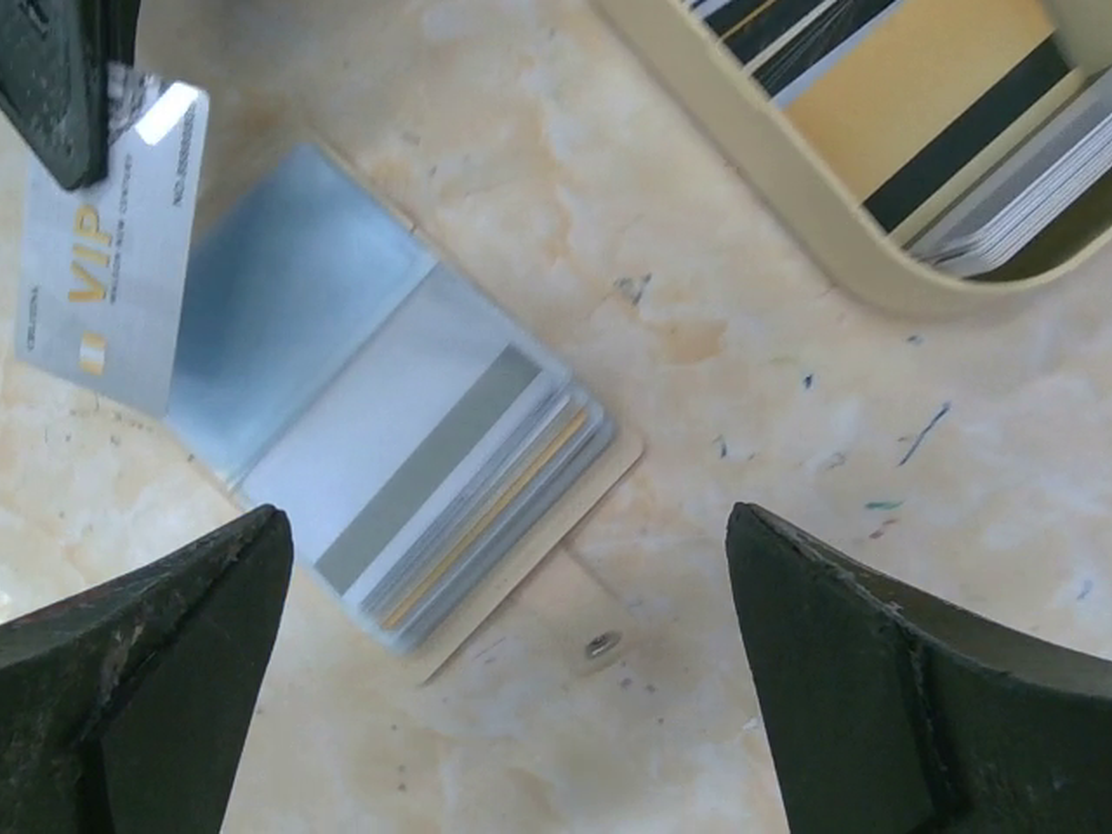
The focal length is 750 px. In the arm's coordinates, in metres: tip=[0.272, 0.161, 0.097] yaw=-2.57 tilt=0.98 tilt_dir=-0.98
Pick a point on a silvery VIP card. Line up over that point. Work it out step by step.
Silvery VIP card: pixel (113, 287)
Spot straight below the gripper: (518, 519)
Offset right in the image ~ -0.106 m
Offset up in the image ~ 0.061 m
Image right, in the arm's axes = (cos(yaw), sin(yaw)) = (cos(-2.57), sin(-2.57)) = (-0.841, -0.541)
Image up, in the arm's axes = (-sin(yaw), cos(yaw)) = (0.541, -0.841)
Move = offset right * image right + offset up * image up = -0.106 * (-0.841, -0.541) + 0.061 * (0.541, -0.841) = (0.122, 0.006) m
Target = tip + move = (0.272, 0.161) + (0.122, 0.006) = (0.394, 0.167) m
Length of the move = sqrt(0.122**2 + 0.006**2) = 0.122 m
Lined up already (within 0.02 m)? 0.122 >= 0.02, so no
